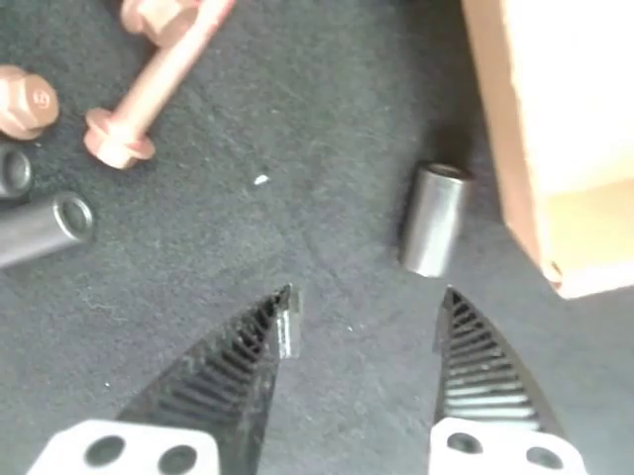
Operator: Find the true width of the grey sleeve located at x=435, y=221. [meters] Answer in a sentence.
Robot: The real-world width of the grey sleeve located at x=435, y=221 is close to 0.020 meters.
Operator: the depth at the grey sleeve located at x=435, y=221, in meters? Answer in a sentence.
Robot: In camera coordinates, the grey sleeve located at x=435, y=221 has a depth of 0.161 meters.
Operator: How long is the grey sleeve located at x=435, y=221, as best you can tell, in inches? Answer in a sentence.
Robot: Physically, the grey sleeve located at x=435, y=221 is about 1.6 inches in length.
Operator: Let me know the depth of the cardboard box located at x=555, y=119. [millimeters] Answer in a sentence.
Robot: The estimated depth of the cardboard box located at x=555, y=119 from the camera is 150 millimeters.
